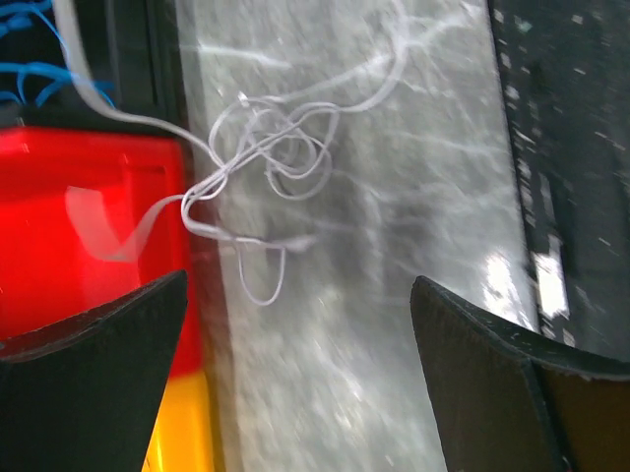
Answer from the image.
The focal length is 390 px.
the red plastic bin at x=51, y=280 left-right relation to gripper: left
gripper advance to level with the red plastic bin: 55 millimeters
